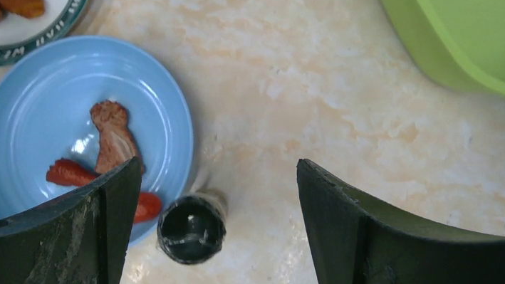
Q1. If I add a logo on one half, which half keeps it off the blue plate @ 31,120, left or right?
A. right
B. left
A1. A.

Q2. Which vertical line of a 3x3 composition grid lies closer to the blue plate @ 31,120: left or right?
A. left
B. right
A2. A.

